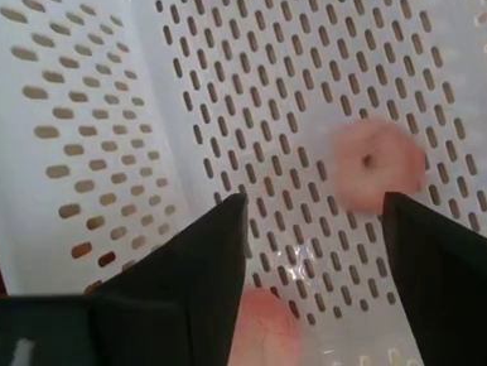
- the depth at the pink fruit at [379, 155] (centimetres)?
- 16 cm
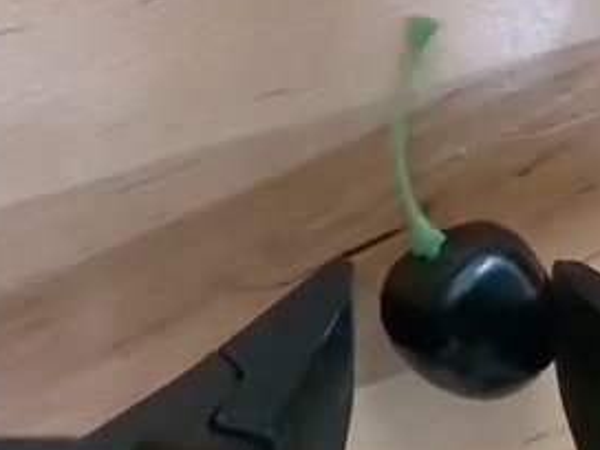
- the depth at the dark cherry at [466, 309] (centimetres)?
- 10 cm
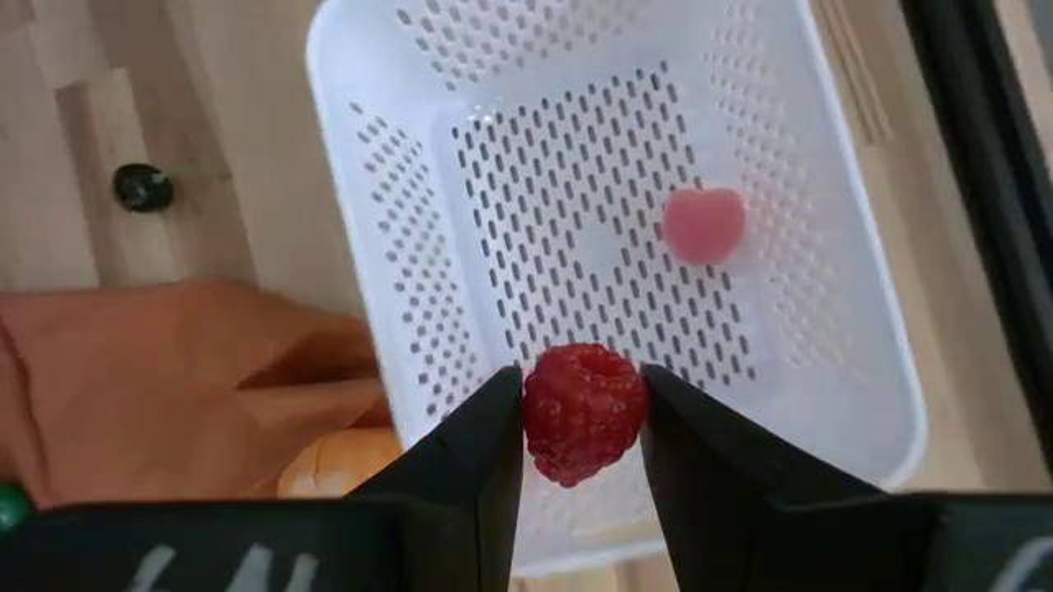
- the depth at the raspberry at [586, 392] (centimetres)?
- 9 cm
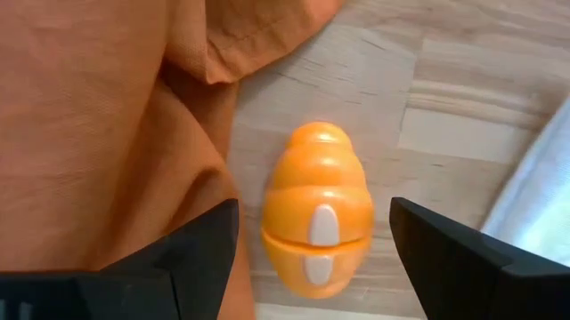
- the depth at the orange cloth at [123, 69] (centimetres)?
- 6 cm
